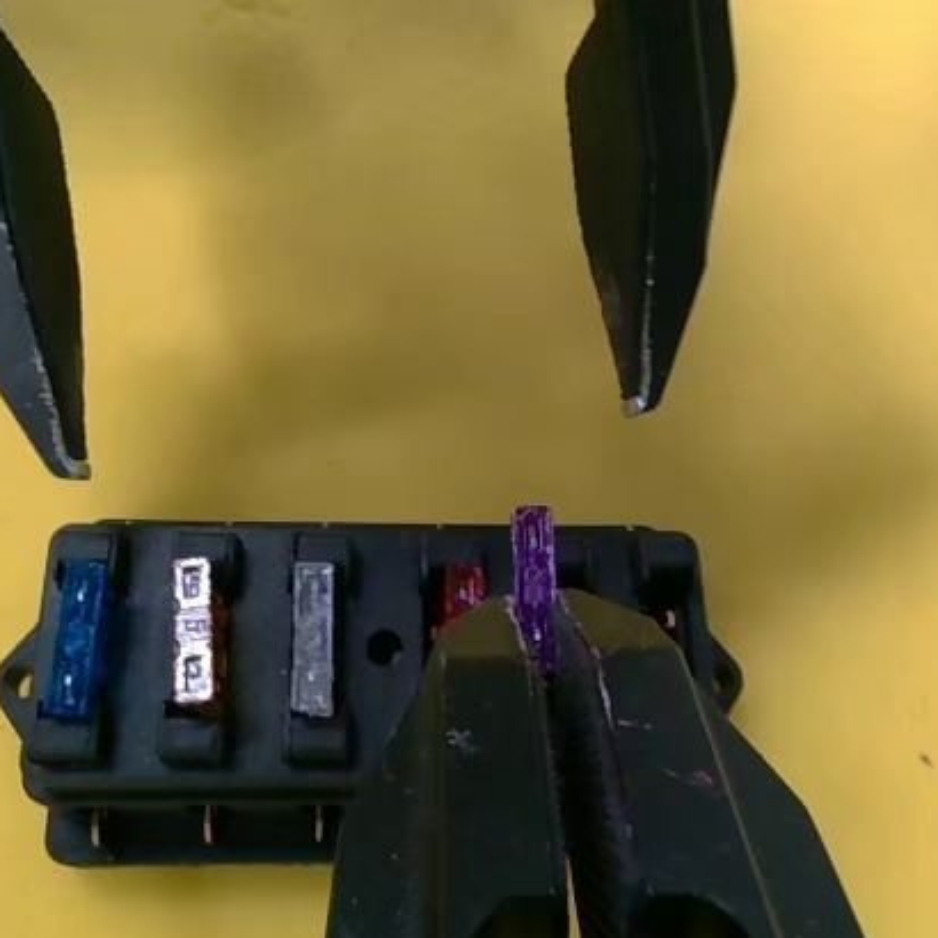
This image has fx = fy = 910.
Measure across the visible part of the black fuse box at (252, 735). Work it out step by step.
Real span ≈ 4.5 cm
Endpoints: (252, 525), (252, 861)
Apparent span = 861 − 525 = 336 px
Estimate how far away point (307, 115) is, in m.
0.182
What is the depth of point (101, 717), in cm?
11.1
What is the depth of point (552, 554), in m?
0.103
